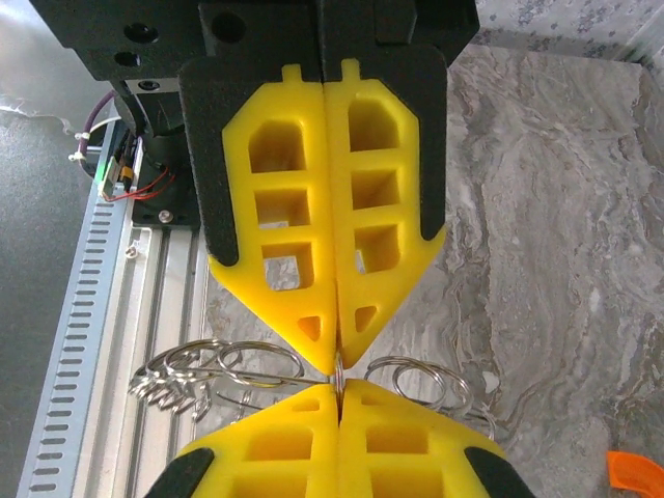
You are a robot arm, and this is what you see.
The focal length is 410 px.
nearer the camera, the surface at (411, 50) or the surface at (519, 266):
The surface at (411, 50).
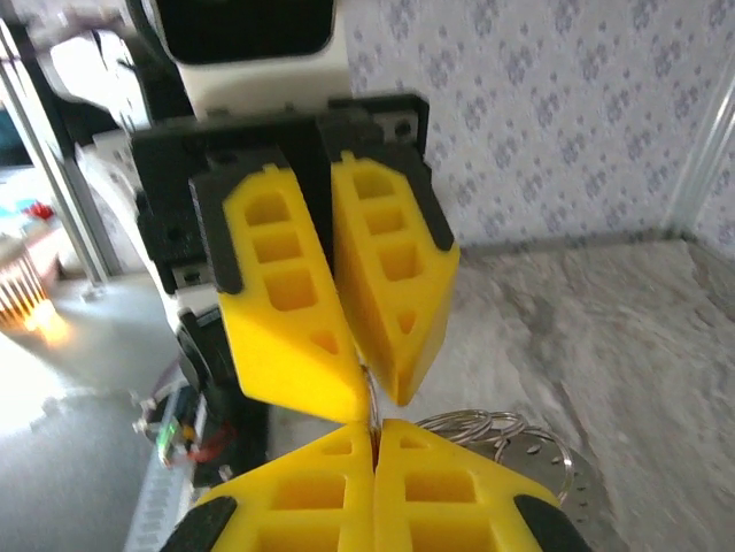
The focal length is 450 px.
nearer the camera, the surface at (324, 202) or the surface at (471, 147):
The surface at (324, 202).
